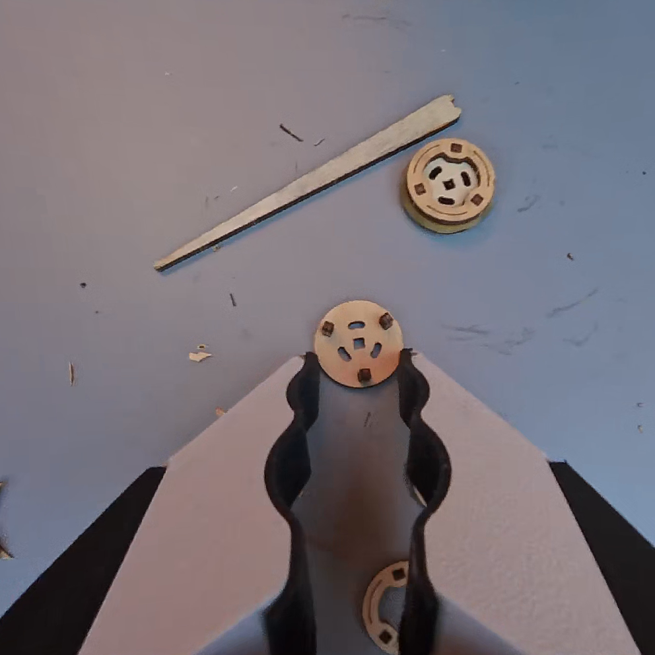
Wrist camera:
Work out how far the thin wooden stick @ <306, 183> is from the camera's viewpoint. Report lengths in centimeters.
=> 16.9 centimeters
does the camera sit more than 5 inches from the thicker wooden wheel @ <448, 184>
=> yes
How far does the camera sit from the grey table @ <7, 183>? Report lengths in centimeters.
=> 17.4 centimeters
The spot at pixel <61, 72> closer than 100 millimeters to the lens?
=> no
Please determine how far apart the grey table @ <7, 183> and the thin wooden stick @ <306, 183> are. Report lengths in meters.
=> 0.089 meters
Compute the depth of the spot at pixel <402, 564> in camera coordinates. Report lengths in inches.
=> 5.4 inches
